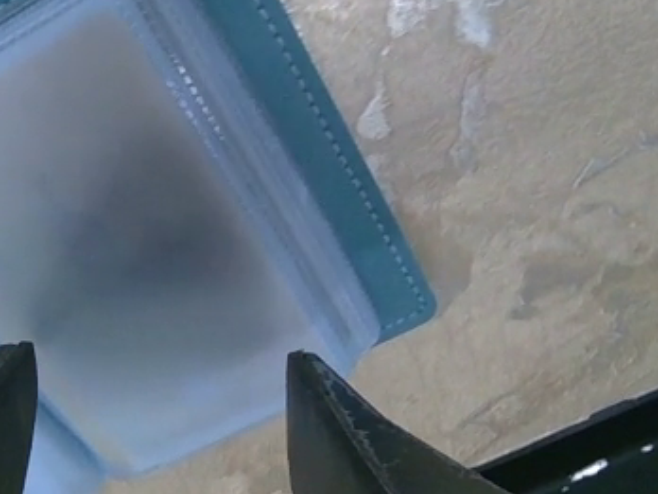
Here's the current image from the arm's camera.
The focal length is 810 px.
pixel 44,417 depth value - 6.5 in.
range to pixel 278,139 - 6.1 in.
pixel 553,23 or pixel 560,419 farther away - Pixel 560,419.
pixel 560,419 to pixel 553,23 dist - 4.1 in.
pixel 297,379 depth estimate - 5.1 in.
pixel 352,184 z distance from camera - 6.5 in.
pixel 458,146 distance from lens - 6.7 in.
